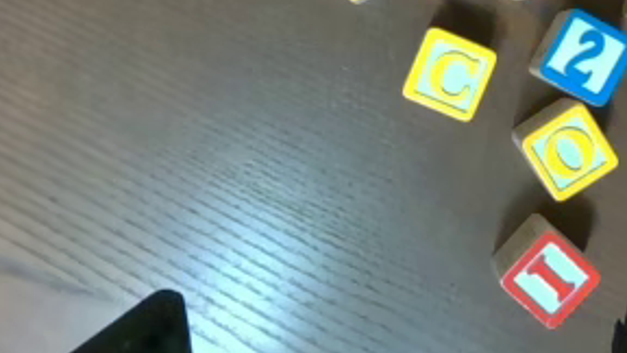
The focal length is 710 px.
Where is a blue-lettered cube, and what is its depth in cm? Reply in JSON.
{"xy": [588, 51], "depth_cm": 27.7}
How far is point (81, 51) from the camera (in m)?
0.310
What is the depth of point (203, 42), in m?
0.309
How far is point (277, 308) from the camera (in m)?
0.317
